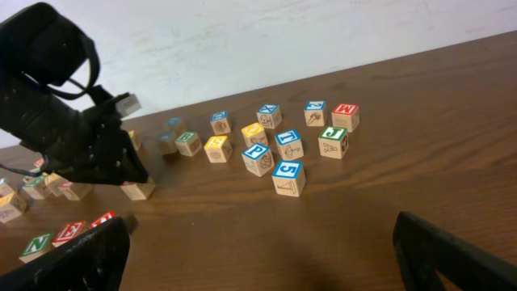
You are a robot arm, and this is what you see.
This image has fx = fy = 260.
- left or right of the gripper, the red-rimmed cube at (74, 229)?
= left
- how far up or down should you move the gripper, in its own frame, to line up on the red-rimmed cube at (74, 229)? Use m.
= 0.158 down
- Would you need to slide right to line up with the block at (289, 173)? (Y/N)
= Y
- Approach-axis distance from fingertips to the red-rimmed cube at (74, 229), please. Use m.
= 0.175
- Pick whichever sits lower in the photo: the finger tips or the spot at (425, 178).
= the finger tips
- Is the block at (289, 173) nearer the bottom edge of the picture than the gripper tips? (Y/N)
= N
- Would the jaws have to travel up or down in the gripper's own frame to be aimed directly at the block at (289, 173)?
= down
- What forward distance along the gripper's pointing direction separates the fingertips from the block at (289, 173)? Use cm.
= 19.0
